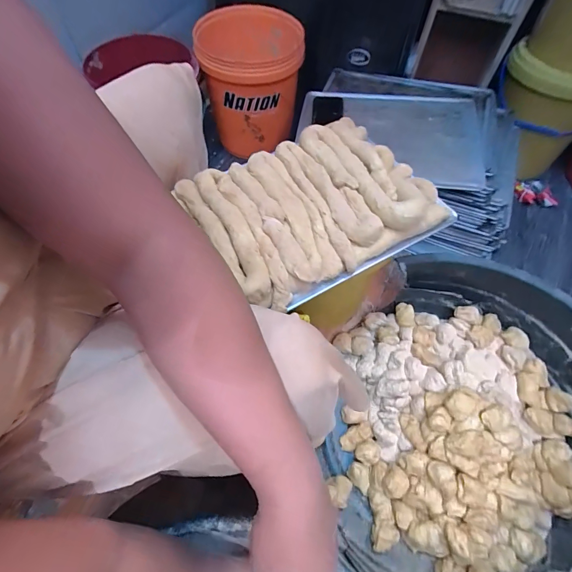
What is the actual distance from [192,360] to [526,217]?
3.403 feet

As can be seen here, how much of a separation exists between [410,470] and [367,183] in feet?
1.67

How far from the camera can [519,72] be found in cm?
79.3

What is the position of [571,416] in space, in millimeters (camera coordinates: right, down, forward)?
(521, 239, 602)

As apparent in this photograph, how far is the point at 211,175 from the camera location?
578 millimetres

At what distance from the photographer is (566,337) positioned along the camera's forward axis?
0.61 meters

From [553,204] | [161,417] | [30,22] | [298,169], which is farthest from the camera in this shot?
[553,204]

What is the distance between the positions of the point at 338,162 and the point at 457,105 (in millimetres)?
474

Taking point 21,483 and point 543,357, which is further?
point 543,357

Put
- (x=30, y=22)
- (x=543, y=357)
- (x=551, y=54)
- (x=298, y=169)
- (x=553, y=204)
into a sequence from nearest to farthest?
(x=30, y=22), (x=298, y=169), (x=543, y=357), (x=551, y=54), (x=553, y=204)

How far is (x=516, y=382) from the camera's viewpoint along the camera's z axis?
637 mm

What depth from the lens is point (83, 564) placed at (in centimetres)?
25.8

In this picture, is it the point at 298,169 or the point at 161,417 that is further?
the point at 298,169

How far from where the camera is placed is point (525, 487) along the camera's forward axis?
54.5 centimetres

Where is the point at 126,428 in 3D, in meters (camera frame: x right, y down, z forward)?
(-0.139, 0.125, 0.288)

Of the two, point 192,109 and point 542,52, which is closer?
point 192,109

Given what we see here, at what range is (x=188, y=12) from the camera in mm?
929

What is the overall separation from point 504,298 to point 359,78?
0.73m

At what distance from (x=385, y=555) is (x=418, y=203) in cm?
59.5

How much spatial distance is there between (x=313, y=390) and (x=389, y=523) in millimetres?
439

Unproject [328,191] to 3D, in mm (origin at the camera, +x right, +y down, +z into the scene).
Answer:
(73, -161, 562)

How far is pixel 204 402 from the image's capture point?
0.24 m

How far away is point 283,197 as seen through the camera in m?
0.55
